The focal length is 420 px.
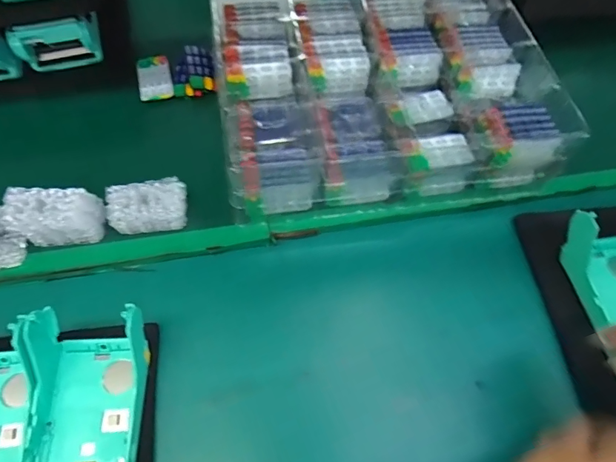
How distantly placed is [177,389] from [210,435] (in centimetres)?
6.5

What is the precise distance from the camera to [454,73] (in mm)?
453

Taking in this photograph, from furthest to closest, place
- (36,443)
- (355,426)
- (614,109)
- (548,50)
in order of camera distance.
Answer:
1. (548,50)
2. (614,109)
3. (355,426)
4. (36,443)

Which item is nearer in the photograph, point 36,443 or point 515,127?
point 36,443

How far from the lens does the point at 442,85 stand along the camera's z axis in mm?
462

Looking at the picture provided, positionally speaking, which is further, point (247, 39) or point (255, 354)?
point (255, 354)

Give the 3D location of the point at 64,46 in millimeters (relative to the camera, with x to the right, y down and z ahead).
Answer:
(-277, -209, 476)

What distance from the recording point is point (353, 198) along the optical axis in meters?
0.426

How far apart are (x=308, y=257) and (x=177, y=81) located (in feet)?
0.845

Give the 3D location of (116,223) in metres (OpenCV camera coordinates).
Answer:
(-0.175, -0.007, 0.380)

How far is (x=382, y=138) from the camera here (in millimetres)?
430

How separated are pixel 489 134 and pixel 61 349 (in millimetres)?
434

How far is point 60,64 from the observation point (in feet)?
1.619

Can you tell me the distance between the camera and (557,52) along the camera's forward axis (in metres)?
0.762

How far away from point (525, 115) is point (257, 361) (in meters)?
0.396

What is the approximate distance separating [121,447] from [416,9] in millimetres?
541

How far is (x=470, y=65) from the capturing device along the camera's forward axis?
0.456m

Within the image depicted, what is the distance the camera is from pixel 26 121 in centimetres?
54.1

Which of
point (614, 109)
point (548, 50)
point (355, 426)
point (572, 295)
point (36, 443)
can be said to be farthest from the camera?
point (548, 50)

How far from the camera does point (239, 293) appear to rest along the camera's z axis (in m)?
0.515

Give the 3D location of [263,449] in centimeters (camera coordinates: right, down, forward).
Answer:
(-5.2, 25.3, 47.7)

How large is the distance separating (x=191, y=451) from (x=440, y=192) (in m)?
0.391

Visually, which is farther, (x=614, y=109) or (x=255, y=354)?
(x=614, y=109)
